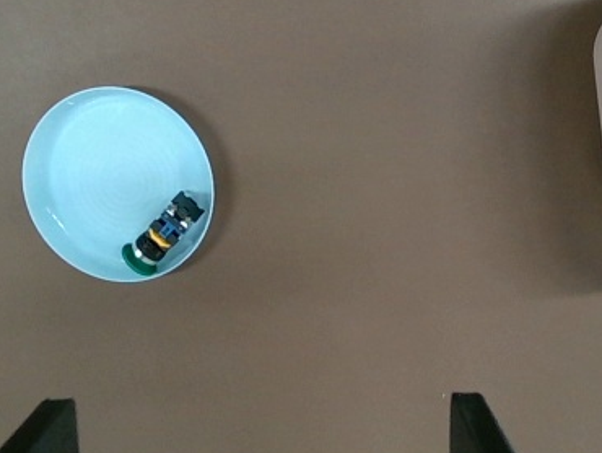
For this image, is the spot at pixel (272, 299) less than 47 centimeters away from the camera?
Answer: no
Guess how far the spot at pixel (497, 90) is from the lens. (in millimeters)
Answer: Depth: 530 millimeters.
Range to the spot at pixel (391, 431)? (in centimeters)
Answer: Approximately 63.5 centimeters.
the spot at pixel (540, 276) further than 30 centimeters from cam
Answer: yes
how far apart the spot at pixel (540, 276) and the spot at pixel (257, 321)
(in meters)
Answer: It comes to 0.267 meters.
